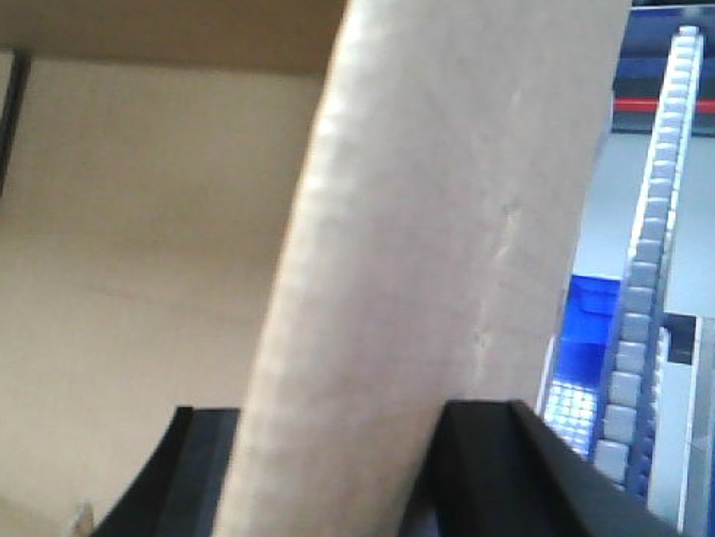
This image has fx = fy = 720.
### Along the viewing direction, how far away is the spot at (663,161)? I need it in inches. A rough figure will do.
Somewhere near 32 in.

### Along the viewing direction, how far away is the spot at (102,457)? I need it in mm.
About 356 mm.

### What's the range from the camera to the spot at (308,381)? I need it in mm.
Maybe 65 mm.

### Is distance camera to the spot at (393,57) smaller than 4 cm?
no

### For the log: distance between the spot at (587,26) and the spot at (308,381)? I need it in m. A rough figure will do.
Just about 0.12 m.

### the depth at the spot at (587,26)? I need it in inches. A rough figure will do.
Roughly 6 in.

